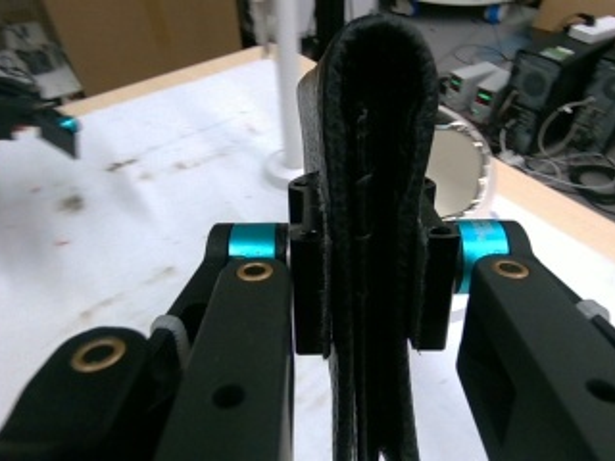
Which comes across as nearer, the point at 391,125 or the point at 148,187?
the point at 391,125

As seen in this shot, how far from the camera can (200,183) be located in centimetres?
43.4

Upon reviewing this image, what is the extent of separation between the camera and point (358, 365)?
9.2 centimetres

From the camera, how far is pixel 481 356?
0.07 metres

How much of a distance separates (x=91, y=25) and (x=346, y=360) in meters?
2.25

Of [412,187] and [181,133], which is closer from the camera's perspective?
[412,187]

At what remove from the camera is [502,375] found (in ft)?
0.22

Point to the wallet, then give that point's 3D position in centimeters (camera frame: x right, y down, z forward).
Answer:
(369, 193), at (1.3, -0.8, 8.4)

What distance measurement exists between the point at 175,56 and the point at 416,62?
7.630 ft

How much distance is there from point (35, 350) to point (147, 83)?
449 millimetres

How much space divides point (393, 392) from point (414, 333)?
15 mm

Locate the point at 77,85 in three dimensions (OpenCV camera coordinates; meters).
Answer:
(-1.108, -0.702, 2.054)

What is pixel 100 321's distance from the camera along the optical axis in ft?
1.05

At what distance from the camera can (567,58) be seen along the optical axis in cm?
127.4

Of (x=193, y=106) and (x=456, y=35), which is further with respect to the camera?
(x=456, y=35)

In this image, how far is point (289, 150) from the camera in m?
0.41

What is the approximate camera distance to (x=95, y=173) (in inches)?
17.86

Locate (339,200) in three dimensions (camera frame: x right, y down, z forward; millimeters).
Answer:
(6, -6, 83)
